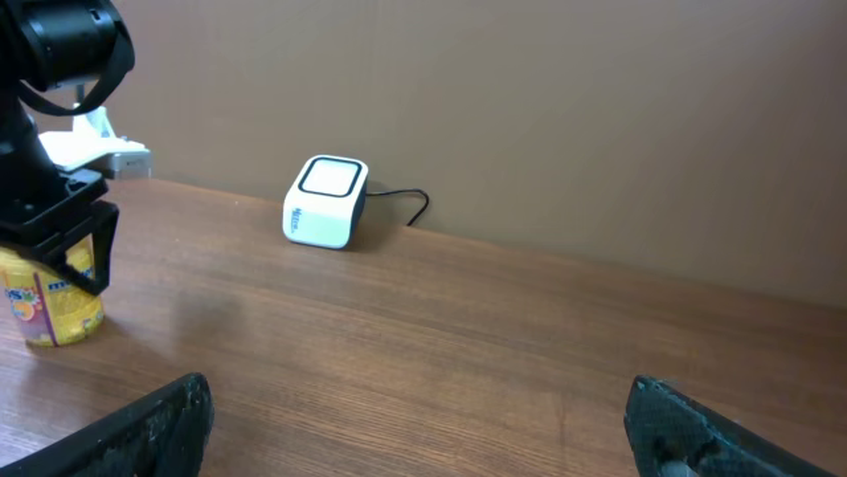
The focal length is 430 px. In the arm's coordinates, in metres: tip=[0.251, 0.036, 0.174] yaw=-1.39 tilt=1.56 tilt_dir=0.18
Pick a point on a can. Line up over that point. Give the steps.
Can: pixel (52, 304)
Going straight down, the gripper lands: below the image
Error right in the image ≈ -0.267 m
Error up in the image ≈ 0.200 m
Image right, in the arm's axes = (cos(yaw), sin(yaw)) = (cos(-1.39), sin(-1.39)) = (0.180, -0.984)
Image up, in the arm's axes = (-sin(yaw), cos(yaw)) = (0.984, 0.180)
Move = error right × image right + error up × image up = -0.267 × (0.180, -0.984) + 0.200 × (0.984, 0.180) = (0.149, 0.299) m
Target = tip + move = (0.251, 0.036) + (0.149, 0.299) = (0.400, 0.335) m
Distance to move = √(0.149² + 0.299²) = 0.334 m
Lined up before moving (within 0.02 m)? 0.334 ≥ 0.02, so no
